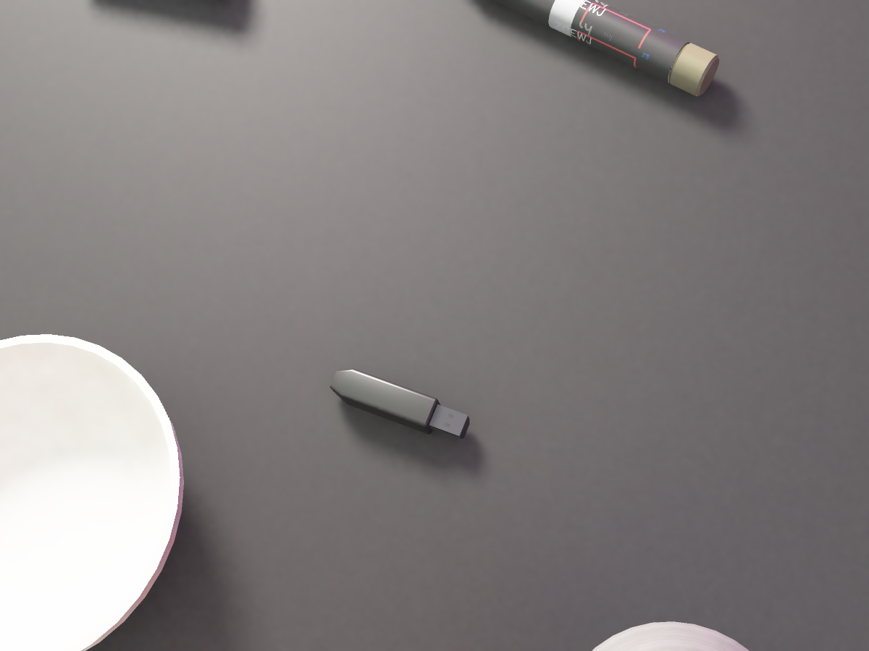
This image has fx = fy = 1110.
[INFO] the point at (802, 383) camera distance: 15.0 inches.
[INFO] range to the point at (40, 27): 19.1 inches.
[INFO] distance camera to the plug located at (397, 403): 15.3 inches.
[INFO] distance from camera to the point at (124, 536): 15.5 inches.
[INFO] the plug located at (397, 403) to the point at (200, 274) straight line: 4.0 inches.
[INFO] distance from camera to the point at (149, 498): 15.5 inches.
